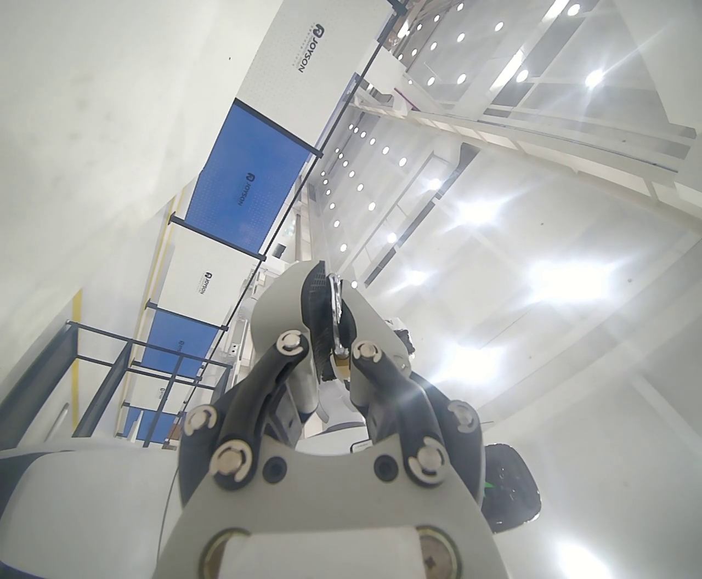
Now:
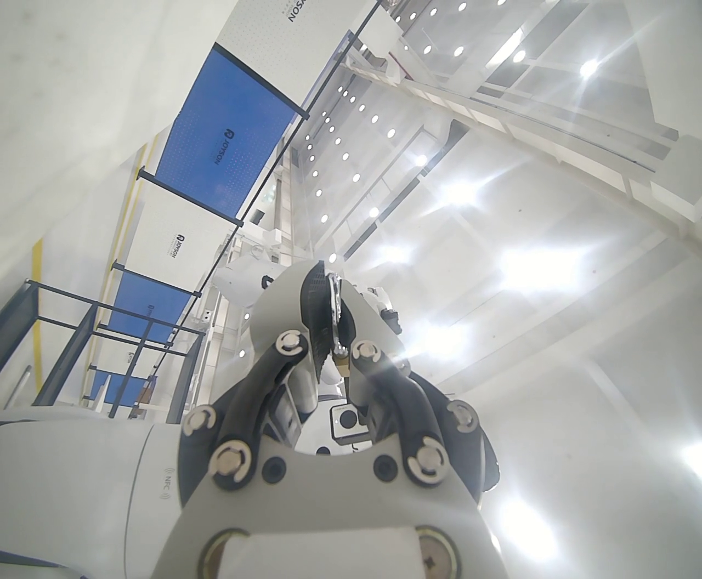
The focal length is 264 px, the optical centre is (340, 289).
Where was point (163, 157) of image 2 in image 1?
[192, 203]
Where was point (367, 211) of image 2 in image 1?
[385, 237]
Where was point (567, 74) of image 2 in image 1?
[572, 86]
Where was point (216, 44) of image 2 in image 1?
[236, 99]
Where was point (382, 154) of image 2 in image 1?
[395, 182]
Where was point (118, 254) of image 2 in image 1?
[151, 294]
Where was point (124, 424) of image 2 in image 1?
[156, 453]
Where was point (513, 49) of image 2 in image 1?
[515, 69]
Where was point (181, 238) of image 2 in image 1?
[208, 275]
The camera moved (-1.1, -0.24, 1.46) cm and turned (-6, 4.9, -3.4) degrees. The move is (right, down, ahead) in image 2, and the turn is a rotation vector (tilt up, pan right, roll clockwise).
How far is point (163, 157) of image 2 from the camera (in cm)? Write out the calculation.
Match in image 1: (192, 203)
Lens distortion: too large to triangulate
Depth ≈ 271.8 cm
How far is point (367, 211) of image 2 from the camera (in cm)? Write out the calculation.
Match in image 1: (385, 237)
Lens distortion: small
Corrected for the turn = (385, 237) rotated by (6, -4.9, 3.4) degrees = (367, 211)
Shift in x = 367 - 367 = 0 px, too small to triangulate
Depth ≈ 799.1 cm
